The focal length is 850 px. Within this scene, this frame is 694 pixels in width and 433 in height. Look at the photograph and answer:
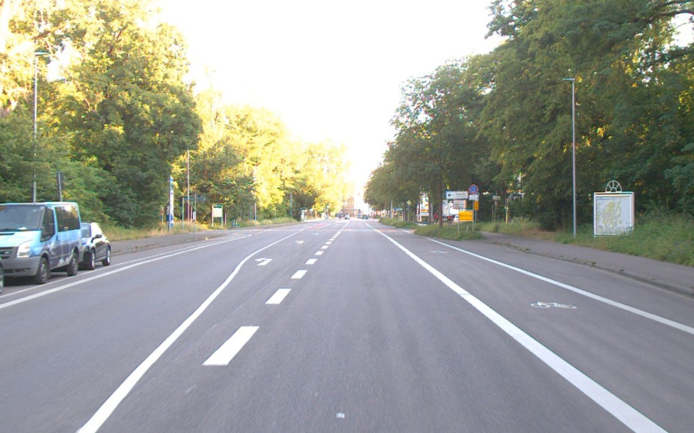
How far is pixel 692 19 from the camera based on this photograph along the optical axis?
36.9 m

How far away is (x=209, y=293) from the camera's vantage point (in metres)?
16.7

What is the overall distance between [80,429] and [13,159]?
3424 cm

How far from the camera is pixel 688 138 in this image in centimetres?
4301

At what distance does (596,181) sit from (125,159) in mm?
32849

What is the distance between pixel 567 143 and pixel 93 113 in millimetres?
35261

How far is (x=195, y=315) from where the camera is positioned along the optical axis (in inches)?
504

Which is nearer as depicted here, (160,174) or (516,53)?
(516,53)

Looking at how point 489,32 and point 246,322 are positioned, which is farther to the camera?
point 489,32

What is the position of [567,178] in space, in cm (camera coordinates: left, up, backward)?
(-1287, 212, -4934)

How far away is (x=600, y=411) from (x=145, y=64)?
192ft

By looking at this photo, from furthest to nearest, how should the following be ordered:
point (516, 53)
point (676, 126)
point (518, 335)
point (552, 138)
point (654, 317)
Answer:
point (516, 53), point (552, 138), point (676, 126), point (654, 317), point (518, 335)

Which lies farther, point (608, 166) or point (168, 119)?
point (168, 119)

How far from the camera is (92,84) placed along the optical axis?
64414mm

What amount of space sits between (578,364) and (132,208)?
56.4 meters

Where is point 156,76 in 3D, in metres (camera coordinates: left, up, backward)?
(13.92, 9.80, -62.77)

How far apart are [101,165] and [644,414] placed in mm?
59314

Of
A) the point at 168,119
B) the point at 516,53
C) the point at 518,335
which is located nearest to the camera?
the point at 518,335

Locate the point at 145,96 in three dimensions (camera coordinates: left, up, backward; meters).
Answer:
(14.27, 8.18, -60.91)

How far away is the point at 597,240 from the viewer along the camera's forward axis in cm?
3693

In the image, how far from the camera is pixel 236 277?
20419 mm

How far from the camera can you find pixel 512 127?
51.7 m

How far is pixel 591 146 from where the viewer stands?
162 feet
